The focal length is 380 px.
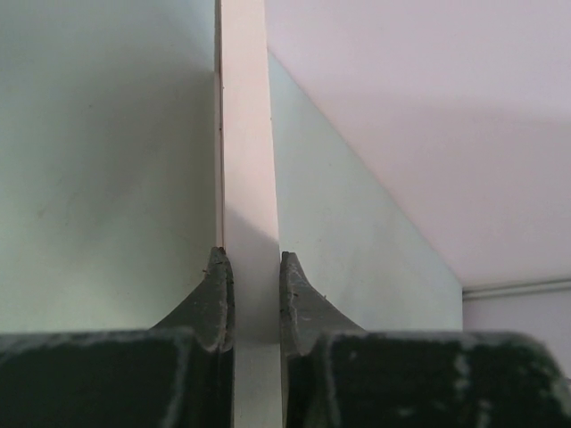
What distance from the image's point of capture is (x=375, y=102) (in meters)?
0.685

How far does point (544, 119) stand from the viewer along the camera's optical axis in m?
0.633

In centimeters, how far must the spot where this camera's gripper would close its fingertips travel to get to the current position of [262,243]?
1.8

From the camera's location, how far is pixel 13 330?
29.6cm

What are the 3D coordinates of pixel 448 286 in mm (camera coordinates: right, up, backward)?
(410, -184, -980)

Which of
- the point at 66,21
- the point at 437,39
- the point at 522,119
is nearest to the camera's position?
the point at 66,21

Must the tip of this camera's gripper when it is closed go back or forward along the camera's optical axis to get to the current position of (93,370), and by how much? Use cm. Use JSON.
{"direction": "back", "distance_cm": 11.8}

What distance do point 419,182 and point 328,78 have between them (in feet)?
0.974

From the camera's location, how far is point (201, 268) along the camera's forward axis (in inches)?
17.48

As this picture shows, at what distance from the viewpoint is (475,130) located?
680 millimetres

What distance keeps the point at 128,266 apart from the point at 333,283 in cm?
34.5

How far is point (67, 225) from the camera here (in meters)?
0.345

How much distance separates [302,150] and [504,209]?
0.463 metres

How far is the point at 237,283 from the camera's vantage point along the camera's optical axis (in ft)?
0.337

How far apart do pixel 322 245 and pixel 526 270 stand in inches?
24.30

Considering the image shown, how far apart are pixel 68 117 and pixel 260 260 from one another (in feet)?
1.120

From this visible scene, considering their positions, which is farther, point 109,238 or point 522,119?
point 522,119

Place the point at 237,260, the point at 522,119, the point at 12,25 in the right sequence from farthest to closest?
the point at 522,119, the point at 12,25, the point at 237,260

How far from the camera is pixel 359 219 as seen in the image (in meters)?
0.733

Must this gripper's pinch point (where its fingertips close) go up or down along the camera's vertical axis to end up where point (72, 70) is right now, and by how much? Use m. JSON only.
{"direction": "up", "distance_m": 0.166}

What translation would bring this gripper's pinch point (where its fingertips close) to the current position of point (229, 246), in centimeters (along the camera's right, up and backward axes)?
(-1.2, 0.7, 1.8)

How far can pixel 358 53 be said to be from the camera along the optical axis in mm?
623

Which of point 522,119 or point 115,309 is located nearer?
point 115,309

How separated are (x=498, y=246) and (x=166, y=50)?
32.23 inches

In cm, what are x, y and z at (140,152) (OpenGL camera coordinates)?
(-16.2, 6.8, -42.0)

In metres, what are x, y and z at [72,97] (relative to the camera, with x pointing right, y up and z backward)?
(-0.216, 0.118, -0.378)

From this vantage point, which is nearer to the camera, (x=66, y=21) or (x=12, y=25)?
(x=12, y=25)
